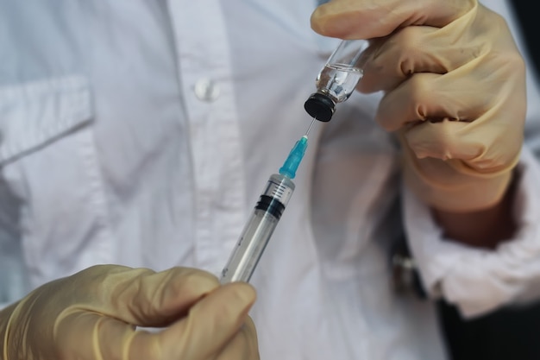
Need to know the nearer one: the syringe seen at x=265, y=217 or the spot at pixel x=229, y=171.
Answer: The syringe seen at x=265, y=217
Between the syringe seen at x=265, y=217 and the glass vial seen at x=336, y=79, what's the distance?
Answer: Around 6.3 centimetres
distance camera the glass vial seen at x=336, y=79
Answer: Around 34.8 centimetres
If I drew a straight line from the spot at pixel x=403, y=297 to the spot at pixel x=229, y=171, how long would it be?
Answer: Around 12.4 centimetres
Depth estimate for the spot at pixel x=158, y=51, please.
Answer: Around 40.7 centimetres
